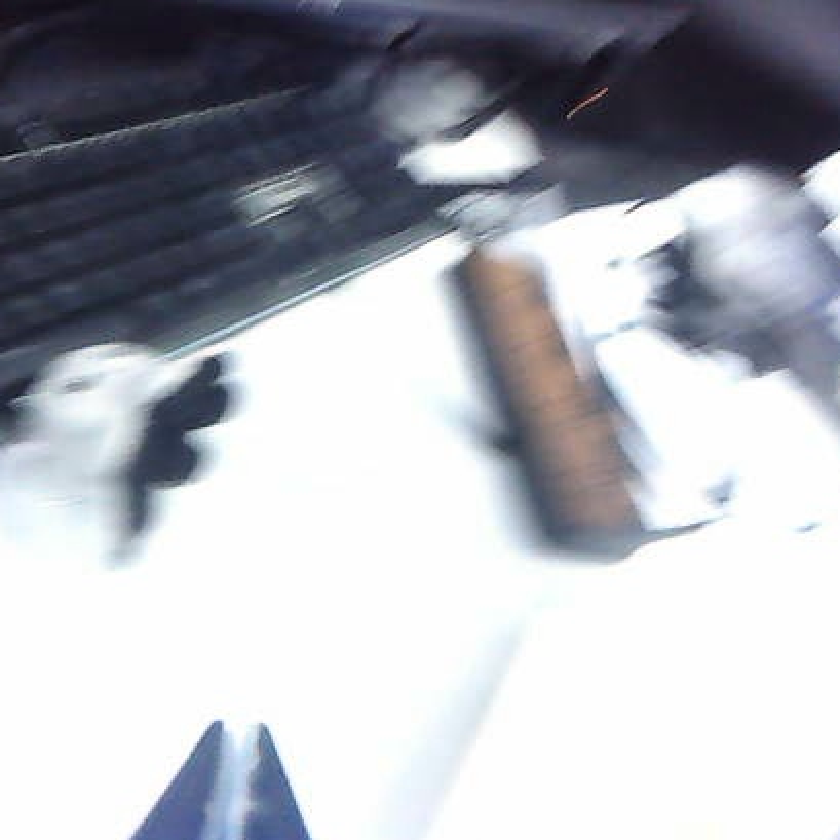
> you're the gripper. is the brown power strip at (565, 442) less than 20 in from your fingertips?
yes
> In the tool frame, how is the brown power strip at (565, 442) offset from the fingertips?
right: 5.2 in, down: 7.7 in, forward: 13.7 in
